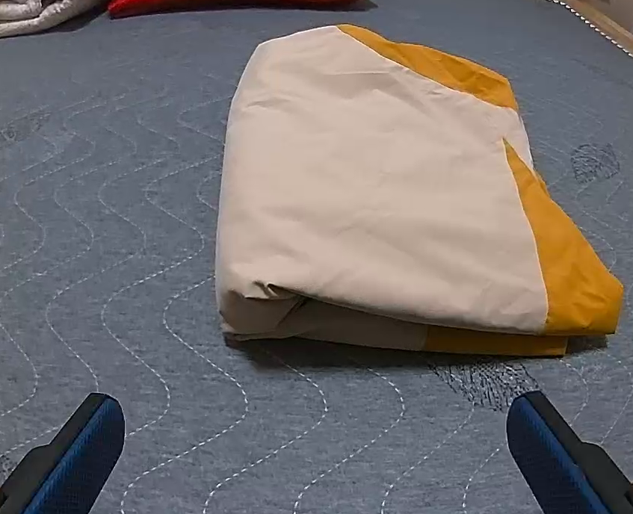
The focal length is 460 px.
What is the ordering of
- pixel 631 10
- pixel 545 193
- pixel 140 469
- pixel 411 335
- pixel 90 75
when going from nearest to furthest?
pixel 140 469
pixel 411 335
pixel 545 193
pixel 90 75
pixel 631 10

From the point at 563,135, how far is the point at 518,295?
42.1 centimetres

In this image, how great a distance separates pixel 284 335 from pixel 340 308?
0.043 m

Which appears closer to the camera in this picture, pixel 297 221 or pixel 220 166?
pixel 297 221

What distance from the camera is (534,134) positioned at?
55.8 centimetres

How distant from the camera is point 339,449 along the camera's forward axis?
249 millimetres

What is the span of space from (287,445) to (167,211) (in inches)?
9.31

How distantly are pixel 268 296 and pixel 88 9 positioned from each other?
37.79 inches

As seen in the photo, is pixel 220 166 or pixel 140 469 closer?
pixel 140 469

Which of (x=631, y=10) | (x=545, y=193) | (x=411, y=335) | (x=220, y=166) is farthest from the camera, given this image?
(x=631, y=10)

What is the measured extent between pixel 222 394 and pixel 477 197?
22.5 cm

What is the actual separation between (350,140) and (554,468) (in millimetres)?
298

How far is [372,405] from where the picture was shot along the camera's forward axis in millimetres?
270

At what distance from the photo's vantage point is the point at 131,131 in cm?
49.5

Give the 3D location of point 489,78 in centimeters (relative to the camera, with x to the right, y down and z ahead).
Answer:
(18.8, -19.3, 44.8)

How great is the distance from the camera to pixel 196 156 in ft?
1.487

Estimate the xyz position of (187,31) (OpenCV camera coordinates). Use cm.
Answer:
(-24.1, -42.4, 76.7)

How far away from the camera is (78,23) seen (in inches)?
32.16

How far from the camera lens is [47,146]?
0.480 m

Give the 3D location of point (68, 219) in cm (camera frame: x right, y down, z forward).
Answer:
(-23.2, -3.5, 38.7)

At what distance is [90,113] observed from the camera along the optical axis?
20.92 inches

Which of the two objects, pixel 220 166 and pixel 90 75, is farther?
pixel 90 75

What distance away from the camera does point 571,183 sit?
1.578ft
